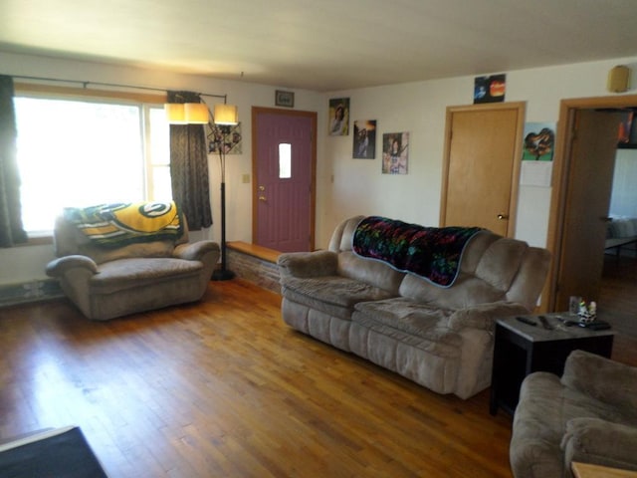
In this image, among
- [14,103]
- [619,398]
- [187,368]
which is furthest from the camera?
[14,103]

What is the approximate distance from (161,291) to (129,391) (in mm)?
1605

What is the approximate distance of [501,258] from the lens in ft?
10.6

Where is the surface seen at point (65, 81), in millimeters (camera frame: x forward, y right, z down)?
(4707, -2511, -1564)

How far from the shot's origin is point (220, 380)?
10.5 feet

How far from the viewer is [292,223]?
6781 mm

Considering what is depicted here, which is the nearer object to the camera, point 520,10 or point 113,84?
point 520,10

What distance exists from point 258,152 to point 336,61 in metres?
2.16

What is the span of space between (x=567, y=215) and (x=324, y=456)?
11.1 ft

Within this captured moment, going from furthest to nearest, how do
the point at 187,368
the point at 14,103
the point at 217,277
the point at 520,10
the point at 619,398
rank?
the point at 217,277
the point at 14,103
the point at 187,368
the point at 520,10
the point at 619,398

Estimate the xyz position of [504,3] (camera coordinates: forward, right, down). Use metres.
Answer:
(2.60, 1.02, -1.29)

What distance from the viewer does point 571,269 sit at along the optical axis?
469cm

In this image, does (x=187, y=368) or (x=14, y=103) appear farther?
(x=14, y=103)

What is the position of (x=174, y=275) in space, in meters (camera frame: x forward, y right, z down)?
(4.57, -1.38, 0.35)

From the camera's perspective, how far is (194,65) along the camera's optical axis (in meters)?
4.84

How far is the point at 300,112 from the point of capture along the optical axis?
6.58 m

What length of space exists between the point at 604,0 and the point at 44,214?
5.00 metres

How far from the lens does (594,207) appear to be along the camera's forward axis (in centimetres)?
477

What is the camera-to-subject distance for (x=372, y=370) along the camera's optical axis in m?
3.41

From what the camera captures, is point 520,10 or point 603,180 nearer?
point 520,10

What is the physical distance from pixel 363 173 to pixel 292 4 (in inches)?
148

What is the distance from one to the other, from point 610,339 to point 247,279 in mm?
3933

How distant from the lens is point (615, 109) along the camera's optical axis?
4.30m
